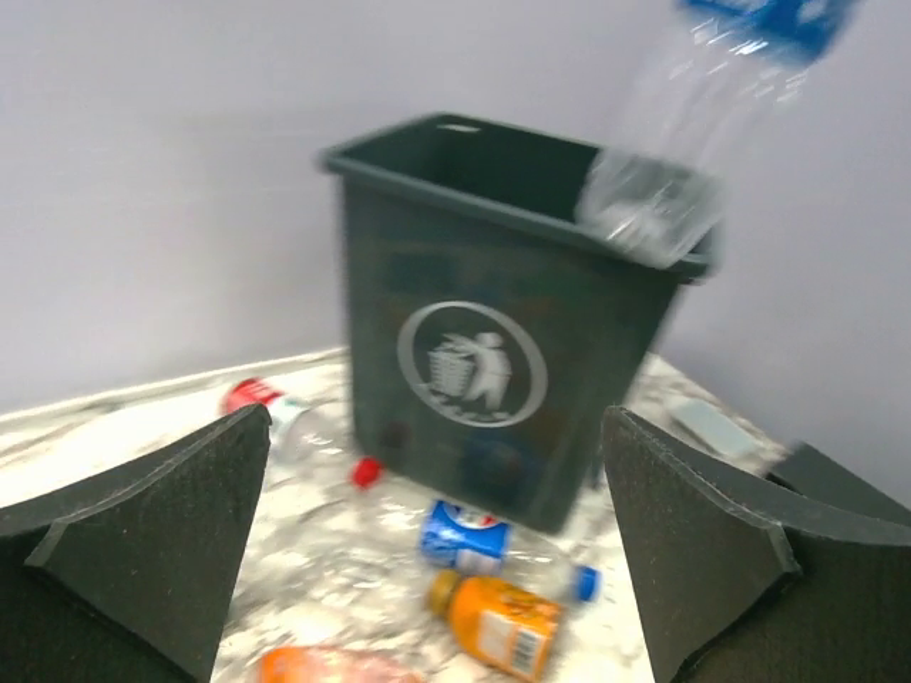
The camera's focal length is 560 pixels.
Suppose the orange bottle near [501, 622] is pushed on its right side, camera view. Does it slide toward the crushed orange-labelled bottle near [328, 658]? yes
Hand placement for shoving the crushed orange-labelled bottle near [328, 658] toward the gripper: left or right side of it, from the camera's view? left
